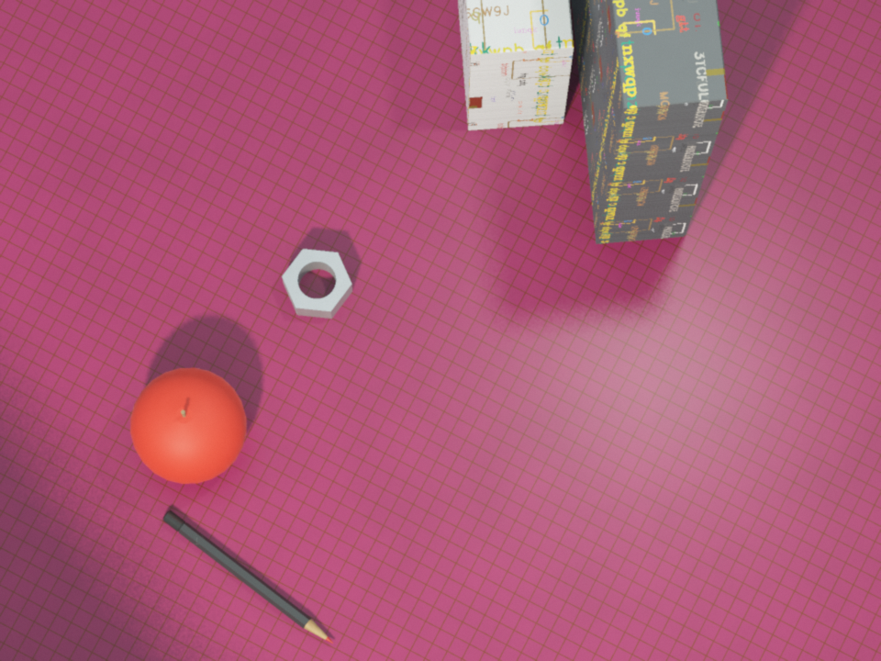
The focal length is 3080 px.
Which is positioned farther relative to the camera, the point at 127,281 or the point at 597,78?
the point at 127,281

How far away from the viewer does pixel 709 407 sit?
195.1 cm

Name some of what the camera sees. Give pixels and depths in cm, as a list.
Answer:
- pencil (243, 574): 192.0 cm

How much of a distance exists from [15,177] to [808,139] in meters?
0.512

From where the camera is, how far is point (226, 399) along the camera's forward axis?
74.61 inches

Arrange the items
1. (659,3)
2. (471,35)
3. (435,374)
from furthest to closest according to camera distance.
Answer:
(435,374)
(471,35)
(659,3)

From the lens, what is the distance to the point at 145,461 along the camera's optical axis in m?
1.902

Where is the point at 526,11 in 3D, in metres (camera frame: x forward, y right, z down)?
(1.841, 0.051, -0.191)

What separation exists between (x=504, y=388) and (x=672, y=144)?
0.257 meters

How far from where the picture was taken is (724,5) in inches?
79.15

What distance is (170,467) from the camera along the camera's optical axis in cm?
189.1

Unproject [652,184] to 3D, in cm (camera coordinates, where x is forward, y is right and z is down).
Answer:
(184.5, 12.7, -8.7)

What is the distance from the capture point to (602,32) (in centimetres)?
178.0

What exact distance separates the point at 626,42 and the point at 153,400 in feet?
1.301

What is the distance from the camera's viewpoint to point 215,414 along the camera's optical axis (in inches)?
74.27

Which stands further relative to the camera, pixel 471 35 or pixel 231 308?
pixel 231 308

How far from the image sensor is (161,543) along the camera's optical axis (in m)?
1.932

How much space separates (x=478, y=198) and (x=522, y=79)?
0.116m
